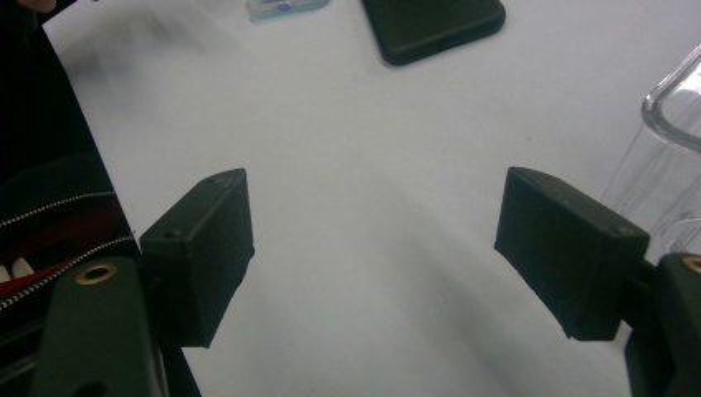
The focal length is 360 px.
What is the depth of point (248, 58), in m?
0.28
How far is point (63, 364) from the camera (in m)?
0.05
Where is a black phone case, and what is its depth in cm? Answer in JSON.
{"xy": [419, 27], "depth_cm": 22.4}
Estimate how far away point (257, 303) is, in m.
0.17
